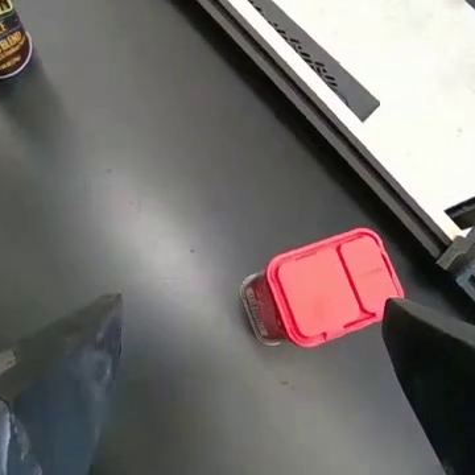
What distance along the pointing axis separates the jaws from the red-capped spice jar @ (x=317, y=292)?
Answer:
9.3 cm
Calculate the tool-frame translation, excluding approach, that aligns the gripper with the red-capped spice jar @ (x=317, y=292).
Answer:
Right: 3.9 cm and down: 4.2 cm
